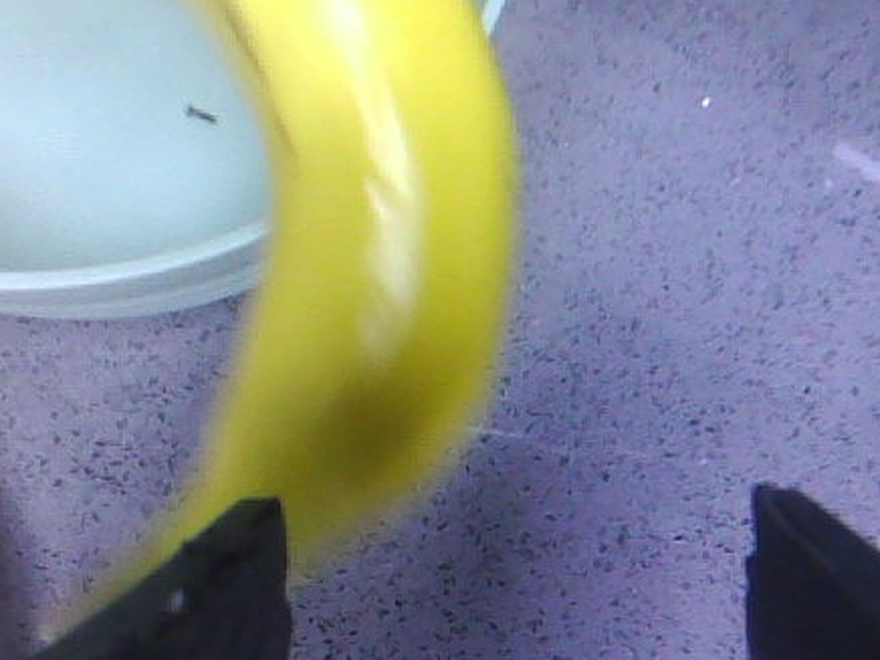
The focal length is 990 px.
Using clock directions with 12 straight ahead, is the bowl at column 69, row 152 nearer 3 o'clock or 9 o'clock for someone in front of the camera facing it?

3 o'clock

Would you be wrong to say the bowl at column 69, row 152 is in neither the centre nor the right of the picture?

no

